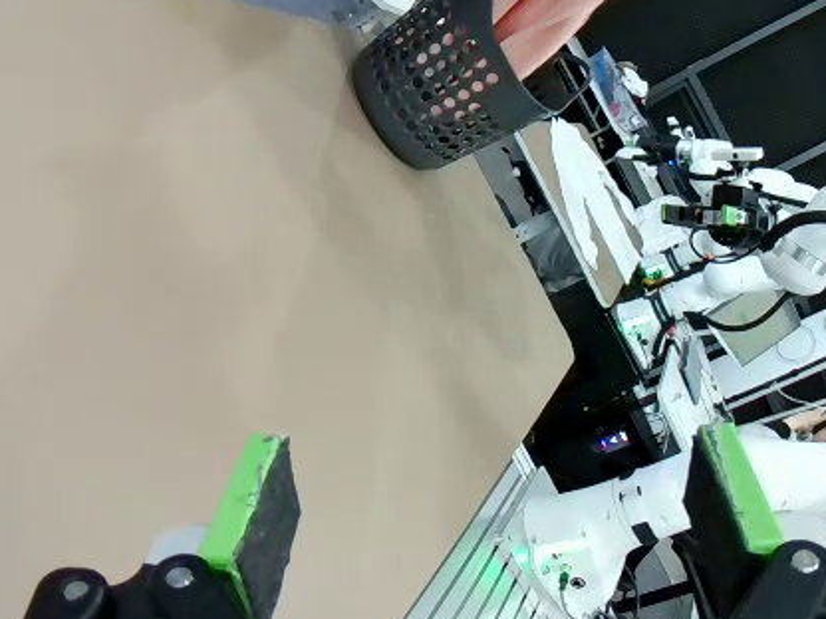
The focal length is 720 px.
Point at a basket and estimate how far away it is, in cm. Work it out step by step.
Pixel: (439, 88)
Endpoints: (411, 9), (504, 135)
Apparent size = √((504 - 411)² + (135 - 9)²) = 157 px
True size ≈ 19.5 cm
Distance from the camera = focal length × true size / apparent size = 720 × 19.5 / 157 = 89.4 cm
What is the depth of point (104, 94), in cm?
47.8
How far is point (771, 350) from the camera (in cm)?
336.9
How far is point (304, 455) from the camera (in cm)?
50.7
